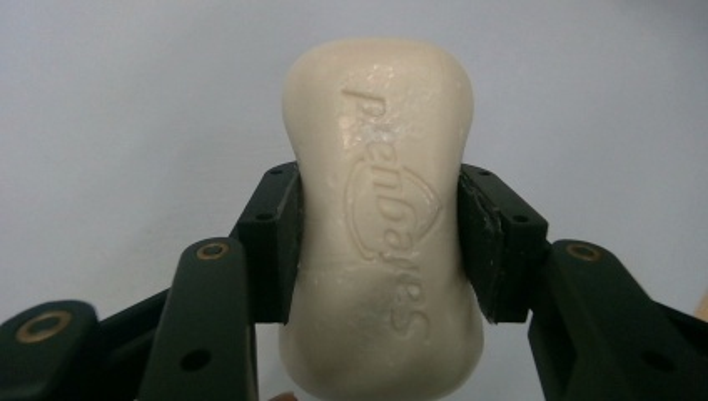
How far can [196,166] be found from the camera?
160 mm

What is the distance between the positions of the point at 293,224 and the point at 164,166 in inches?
3.94

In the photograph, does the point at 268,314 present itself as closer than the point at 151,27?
Yes

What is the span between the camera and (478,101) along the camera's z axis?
17.5 centimetres

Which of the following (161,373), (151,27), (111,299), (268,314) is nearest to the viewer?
(161,373)

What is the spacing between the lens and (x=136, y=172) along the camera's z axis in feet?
0.516

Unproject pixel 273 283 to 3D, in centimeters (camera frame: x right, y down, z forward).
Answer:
(-1.8, 1.8, 7.9)

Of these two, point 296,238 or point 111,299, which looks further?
point 111,299

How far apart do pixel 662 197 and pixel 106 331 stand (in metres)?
0.223

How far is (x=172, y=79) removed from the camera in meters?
0.167

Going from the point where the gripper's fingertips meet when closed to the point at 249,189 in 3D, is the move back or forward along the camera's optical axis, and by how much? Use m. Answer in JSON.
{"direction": "forward", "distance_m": 0.052}

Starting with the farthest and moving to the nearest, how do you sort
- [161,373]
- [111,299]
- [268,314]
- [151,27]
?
[151,27] > [111,299] > [268,314] > [161,373]

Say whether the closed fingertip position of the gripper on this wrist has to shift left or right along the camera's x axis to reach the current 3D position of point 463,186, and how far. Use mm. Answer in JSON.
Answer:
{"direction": "right", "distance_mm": 24}

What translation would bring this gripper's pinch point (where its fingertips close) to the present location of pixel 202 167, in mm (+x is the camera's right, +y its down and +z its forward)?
(-72, -10, 52)

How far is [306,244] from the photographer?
0.093 metres

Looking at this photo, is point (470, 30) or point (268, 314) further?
point (470, 30)

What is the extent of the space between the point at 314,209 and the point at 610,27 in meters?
0.200

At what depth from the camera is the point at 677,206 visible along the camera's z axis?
0.568 ft

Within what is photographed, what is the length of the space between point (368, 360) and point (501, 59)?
16.2cm

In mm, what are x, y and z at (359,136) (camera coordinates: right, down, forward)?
(1, -16, 87)

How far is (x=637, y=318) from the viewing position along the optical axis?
5.6 centimetres

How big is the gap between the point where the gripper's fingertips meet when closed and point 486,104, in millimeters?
100

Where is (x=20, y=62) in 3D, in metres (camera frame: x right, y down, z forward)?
(-0.152, -0.063, 0.164)

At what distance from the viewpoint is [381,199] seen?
0.286 ft

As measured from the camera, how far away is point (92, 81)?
0.165 meters
